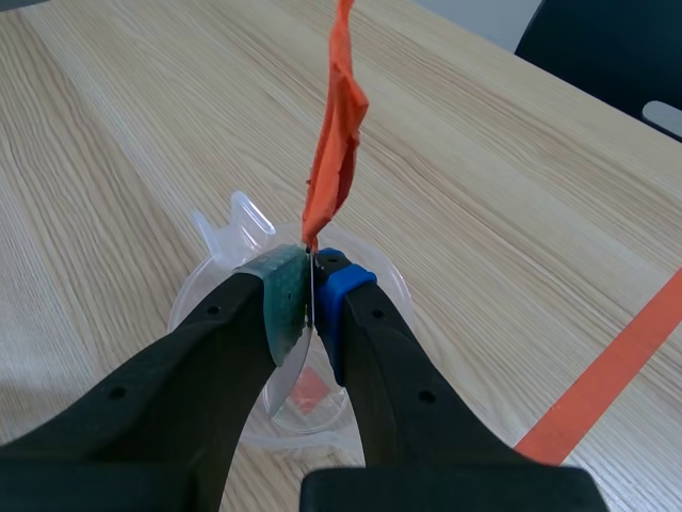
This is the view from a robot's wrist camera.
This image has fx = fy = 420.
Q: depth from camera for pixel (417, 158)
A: 0.346 meters.
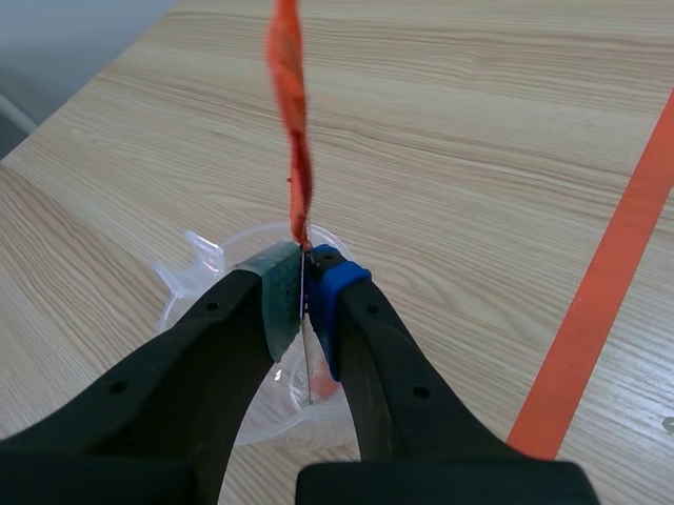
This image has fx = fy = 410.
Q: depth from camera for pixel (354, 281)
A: 0.101 meters.
